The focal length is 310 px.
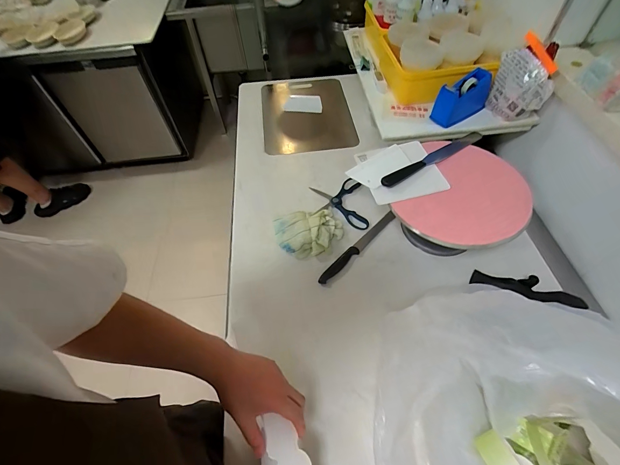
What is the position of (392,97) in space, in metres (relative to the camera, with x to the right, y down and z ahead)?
(0.214, -0.353, 0.818)

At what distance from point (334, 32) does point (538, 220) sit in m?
1.993

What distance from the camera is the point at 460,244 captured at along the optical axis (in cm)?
59.8

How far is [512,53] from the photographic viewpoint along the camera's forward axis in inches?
28.07

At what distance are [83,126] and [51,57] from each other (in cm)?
58.9

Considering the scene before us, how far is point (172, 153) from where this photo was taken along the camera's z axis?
2251 millimetres

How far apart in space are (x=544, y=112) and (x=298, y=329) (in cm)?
76.9

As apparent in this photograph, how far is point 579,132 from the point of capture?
26.96 inches

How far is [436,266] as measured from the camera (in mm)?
712

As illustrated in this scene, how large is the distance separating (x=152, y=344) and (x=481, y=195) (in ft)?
2.085

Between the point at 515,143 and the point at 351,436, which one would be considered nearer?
the point at 351,436

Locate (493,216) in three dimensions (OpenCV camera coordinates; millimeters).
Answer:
(356, -32, 609)

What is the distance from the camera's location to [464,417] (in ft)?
1.525

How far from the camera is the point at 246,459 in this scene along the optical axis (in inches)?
20.02

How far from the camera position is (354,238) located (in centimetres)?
75.4

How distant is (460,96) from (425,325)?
557 mm

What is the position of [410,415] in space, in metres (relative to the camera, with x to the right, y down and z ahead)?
(0.154, 0.281, 0.482)

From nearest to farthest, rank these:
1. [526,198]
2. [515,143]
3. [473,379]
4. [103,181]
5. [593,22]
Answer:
[473,379], [526,198], [593,22], [515,143], [103,181]

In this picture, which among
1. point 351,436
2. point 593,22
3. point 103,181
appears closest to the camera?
point 351,436

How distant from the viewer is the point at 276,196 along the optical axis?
88.6 centimetres

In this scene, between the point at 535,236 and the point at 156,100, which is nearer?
the point at 535,236

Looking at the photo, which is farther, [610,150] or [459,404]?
[610,150]

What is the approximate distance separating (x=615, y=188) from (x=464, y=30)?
510 millimetres
